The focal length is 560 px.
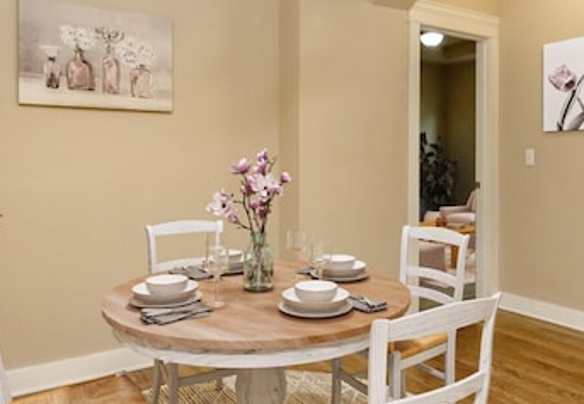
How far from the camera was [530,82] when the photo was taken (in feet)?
13.7

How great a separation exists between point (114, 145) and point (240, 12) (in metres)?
1.16

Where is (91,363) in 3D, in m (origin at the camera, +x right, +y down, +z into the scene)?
(-1.09, 0.88, 3.12)

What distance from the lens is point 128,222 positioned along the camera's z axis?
320cm

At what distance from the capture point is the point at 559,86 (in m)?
3.95

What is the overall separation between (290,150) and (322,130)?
0.25 meters

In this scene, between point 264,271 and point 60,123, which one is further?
point 60,123

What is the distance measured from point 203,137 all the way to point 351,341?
211 cm

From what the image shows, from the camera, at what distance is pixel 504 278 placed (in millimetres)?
4444

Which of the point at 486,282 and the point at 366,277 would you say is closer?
the point at 366,277

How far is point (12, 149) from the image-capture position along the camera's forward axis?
288cm

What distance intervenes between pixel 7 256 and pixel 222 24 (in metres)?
1.78

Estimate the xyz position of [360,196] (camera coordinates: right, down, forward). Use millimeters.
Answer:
(465, -37, 3756)

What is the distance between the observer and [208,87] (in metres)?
3.43

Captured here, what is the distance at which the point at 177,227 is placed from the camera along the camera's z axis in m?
2.62

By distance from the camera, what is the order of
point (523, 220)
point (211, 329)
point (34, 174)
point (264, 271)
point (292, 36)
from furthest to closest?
point (523, 220) → point (292, 36) → point (34, 174) → point (264, 271) → point (211, 329)

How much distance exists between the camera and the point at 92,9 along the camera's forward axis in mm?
3003

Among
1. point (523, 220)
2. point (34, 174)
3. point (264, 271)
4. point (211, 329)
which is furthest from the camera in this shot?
point (523, 220)

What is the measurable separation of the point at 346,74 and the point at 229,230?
1.28 m

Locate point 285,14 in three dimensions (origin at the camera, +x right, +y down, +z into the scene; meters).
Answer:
(-0.04, -1.22, 3.61)

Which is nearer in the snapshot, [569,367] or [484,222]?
[569,367]

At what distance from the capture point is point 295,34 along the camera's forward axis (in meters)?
3.51

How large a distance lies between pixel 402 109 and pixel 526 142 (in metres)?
1.10
